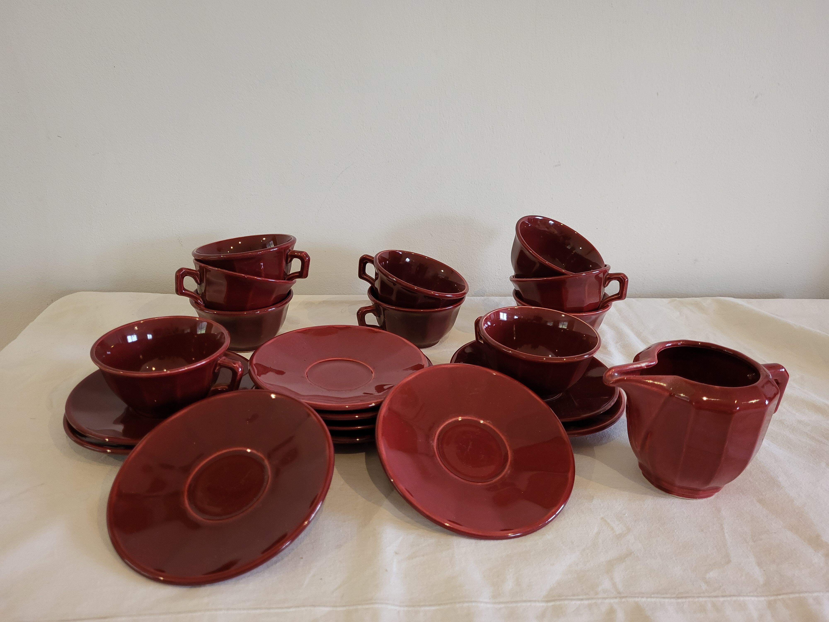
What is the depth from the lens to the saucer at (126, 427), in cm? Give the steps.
Edges: (64, 415), (255, 387)
True size across the line of sight ≈ 15.6 cm
Size in the image = √((255 − 64)² + (415 − 387)²) = 193 px
Focal length ≈ 620 px
Distance from the camera = focal length × true size / size in the image = 620 × 15.6 / 193 = 50.1 cm
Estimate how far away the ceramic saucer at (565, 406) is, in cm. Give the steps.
Edges: (452, 362), (607, 386)
True size across the line of sight ≈ 13.9 cm
Size in the image = √((607 − 452)² + (386 − 362)²) = 157 px
Distance from the camera = focal length × true size / size in the image = 620 × 13.9 / 157 = 54.9 cm
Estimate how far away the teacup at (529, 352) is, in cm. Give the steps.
Edges: (477, 318), (578, 379)
True size across the line of sight ≈ 10.3 cm
Size in the image = √((578 − 477)² + (379 − 318)²) = 118 px
Distance from the camera = focal length × true size / size in the image = 620 × 10.3 / 118 = 54.1 cm
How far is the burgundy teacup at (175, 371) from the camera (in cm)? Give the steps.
Edges: (106, 382), (228, 335)
True size across the line of sight ≈ 10.5 cm
Size in the image = √((228 − 106)² + (382 − 335)²) = 131 px
Distance from the camera = focal length × true size / size in the image = 620 × 10.5 / 131 = 49.7 cm
